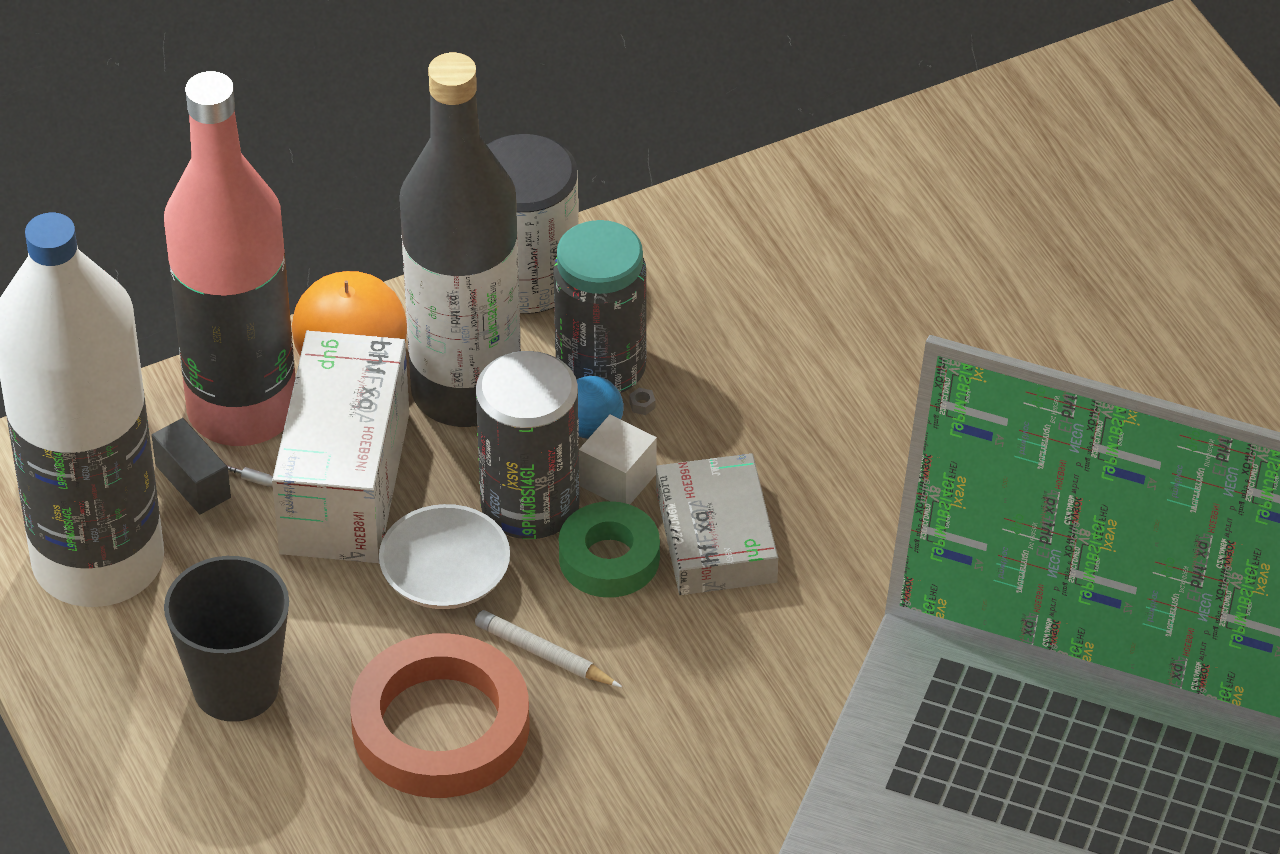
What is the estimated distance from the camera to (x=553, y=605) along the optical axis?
2.856m

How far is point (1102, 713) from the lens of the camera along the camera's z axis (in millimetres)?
2781

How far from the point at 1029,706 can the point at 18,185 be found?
5.490 feet

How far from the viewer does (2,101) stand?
13.934 ft

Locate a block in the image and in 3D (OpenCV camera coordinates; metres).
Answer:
(191, 466), at (-0.297, 0.026, 2.890)

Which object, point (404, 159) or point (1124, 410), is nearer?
point (1124, 410)

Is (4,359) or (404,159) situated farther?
(404,159)

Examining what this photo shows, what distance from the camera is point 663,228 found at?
10.105ft

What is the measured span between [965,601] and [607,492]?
0.262 meters

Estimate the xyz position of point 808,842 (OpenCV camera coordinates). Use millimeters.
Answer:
(105, 259, 2716)

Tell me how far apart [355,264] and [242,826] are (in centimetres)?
142.4

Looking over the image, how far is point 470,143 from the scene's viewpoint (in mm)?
2789

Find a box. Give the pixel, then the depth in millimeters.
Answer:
(716, 524), 2866 millimeters

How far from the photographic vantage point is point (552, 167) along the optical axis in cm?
296.6

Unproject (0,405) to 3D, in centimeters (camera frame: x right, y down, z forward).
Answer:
(-58.5, -2.0, 398.8)

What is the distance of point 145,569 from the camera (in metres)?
2.853

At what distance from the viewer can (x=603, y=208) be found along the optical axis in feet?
10.147

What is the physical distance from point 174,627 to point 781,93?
164.4 cm

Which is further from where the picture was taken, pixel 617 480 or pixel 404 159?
pixel 404 159
